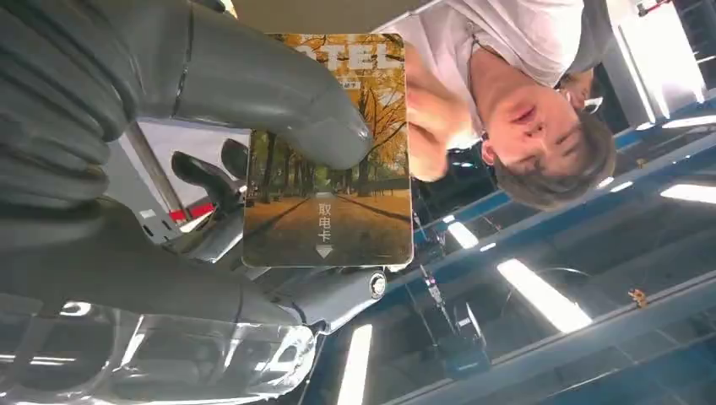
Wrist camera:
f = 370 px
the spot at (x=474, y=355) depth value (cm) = 209.1
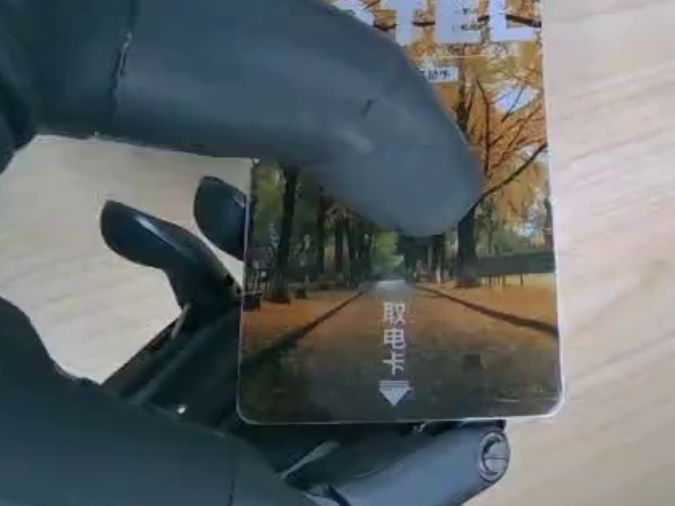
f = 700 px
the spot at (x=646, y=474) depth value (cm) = 29.8
